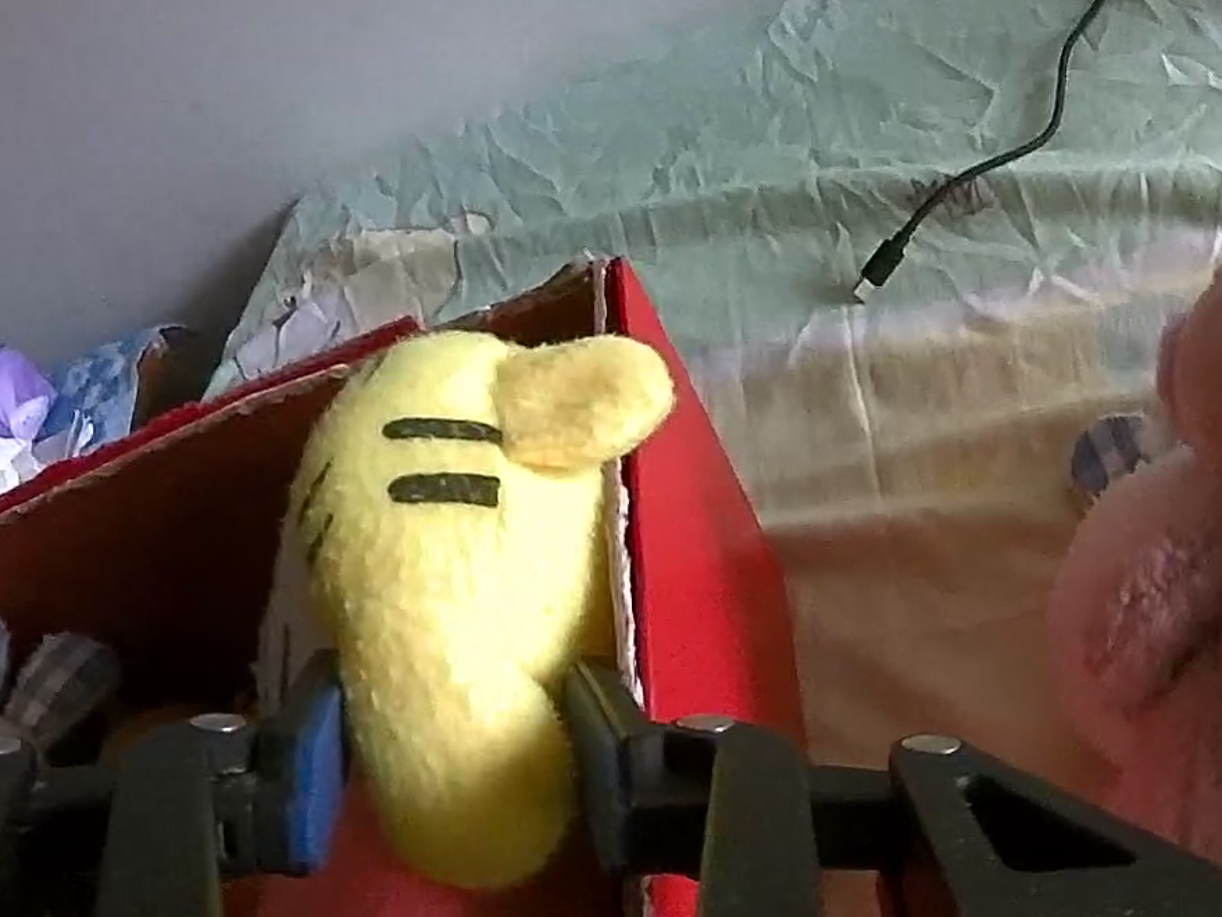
The estimated width of the yellow tiger plush is 0.049 meters.
Between the yellow tiger plush and the red box, the greater distance from the camera belongs to the red box.
